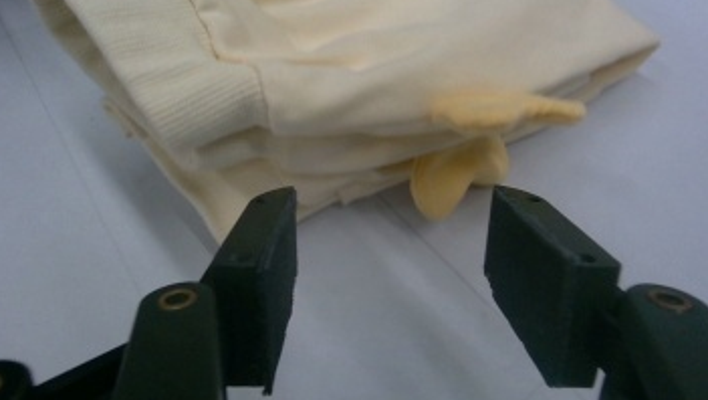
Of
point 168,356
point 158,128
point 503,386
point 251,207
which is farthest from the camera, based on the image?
point 503,386

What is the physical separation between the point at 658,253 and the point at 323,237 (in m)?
0.120

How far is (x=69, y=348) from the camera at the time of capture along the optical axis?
15.0cm

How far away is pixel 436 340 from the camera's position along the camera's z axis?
144 millimetres

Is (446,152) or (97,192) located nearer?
(446,152)

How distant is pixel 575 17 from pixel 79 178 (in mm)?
219

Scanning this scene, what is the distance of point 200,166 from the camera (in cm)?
13.1

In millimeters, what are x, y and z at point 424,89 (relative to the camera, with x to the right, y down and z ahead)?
(22, -34, 135)

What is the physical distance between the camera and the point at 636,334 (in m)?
0.062

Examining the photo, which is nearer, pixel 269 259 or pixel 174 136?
pixel 269 259

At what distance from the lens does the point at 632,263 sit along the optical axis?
0.155 meters

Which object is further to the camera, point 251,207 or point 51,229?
point 51,229

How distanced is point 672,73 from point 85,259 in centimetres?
26.6

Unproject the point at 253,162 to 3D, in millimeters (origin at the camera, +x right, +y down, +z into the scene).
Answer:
(-34, -13, 149)

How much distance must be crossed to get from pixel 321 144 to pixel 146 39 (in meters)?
0.058

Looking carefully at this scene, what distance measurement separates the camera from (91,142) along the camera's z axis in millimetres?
201

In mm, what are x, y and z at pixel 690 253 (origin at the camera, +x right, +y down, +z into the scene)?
(120, 19, 155)

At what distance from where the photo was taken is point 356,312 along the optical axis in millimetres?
149

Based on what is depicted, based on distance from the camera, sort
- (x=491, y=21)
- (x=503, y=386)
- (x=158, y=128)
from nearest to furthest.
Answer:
(x=158, y=128) → (x=503, y=386) → (x=491, y=21)

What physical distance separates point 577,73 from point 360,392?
0.458 ft

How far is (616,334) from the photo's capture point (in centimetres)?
6.8

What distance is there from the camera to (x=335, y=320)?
14.7 centimetres

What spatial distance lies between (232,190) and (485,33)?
4.15 inches
